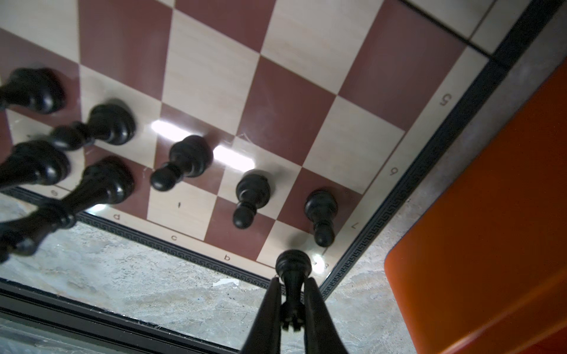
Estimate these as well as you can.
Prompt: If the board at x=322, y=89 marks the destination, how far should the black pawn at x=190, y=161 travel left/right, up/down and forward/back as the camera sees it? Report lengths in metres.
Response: right 0.052 meters, then up 0.025 meters, then back 0.006 meters

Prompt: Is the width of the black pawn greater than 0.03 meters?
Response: nope

